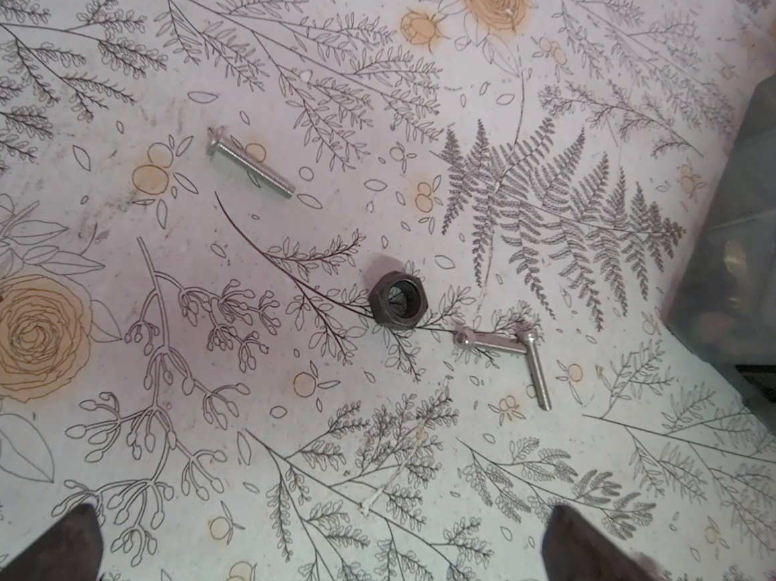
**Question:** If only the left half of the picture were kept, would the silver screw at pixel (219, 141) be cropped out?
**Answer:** no

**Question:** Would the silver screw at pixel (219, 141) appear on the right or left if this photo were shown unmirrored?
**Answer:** left

